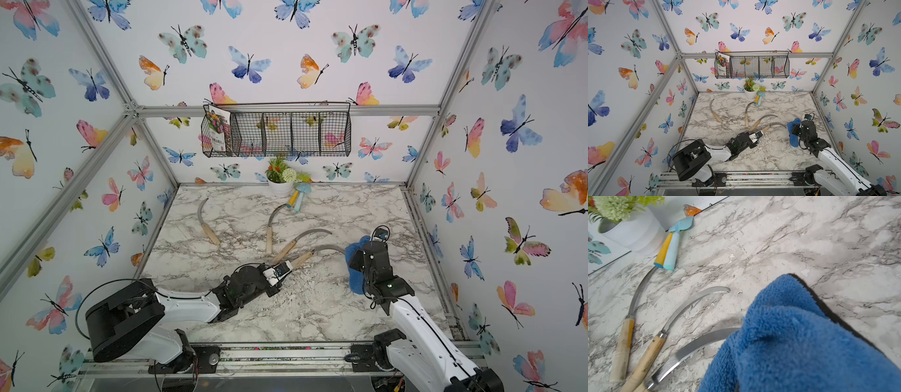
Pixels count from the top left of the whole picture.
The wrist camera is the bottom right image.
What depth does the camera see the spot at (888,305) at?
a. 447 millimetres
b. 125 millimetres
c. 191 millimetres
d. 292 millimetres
c
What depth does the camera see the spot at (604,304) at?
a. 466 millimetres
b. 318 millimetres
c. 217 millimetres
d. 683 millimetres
a
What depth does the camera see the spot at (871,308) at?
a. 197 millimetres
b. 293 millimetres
a
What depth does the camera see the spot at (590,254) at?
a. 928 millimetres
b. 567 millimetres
b
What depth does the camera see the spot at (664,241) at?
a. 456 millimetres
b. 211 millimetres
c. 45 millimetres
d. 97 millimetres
a
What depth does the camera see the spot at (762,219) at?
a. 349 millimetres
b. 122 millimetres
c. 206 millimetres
a
